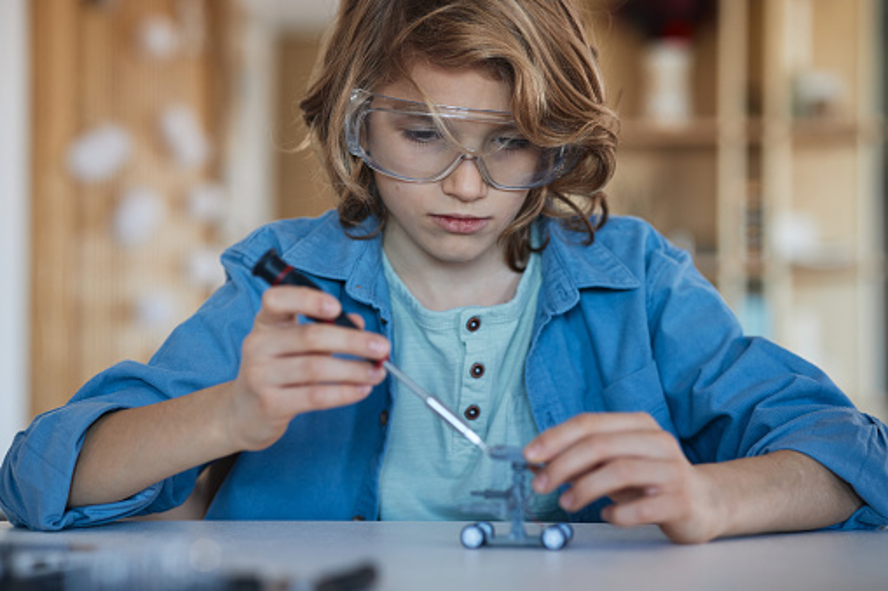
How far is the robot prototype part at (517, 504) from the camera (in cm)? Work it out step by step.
Opposite edges: (460, 533), (573, 532)
Real size ~ 10.6 cm
Size in the image = sqrt((573 - 460)**2 + (533 - 532)**2) = 113 px
Focal length ~ 1040 px
Distance = focal length * real size / size in the image = 1040 * 10.6 / 113 = 97.6 cm
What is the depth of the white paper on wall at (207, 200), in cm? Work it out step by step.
Opposite edges: (207, 183), (207, 222)
Real size ~ 18.8 cm
Size in the image = 222 - 183 = 39 px
Distance = focal length * real size / size in the image = 1040 * 18.8 / 39 = 501.3 cm
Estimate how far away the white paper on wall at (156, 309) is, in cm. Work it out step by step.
Opposite edges: (133, 308), (178, 308)
Real size ~ 18.7 cm
Size in the image = 178 - 133 = 45 px
Distance = focal length * real size / size in the image = 1040 * 18.7 / 45 = 432.2 cm
